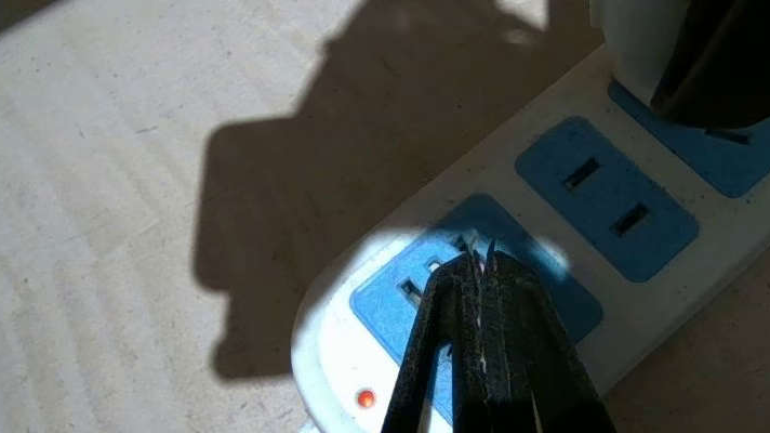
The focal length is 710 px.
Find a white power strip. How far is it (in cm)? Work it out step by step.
Location: (651, 260)
Edge pixels: (543, 94), (706, 300)
Apparent span = √((706 − 543)² + (300 − 94)²) = 263 px
Physical span ≈ 5.7 cm
Distance from the camera = focal length × physical span / apparent span = 710 × 5.7 / 263 = 15.4 cm
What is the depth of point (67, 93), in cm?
20.5
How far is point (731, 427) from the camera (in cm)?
16.2
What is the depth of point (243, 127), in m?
0.195
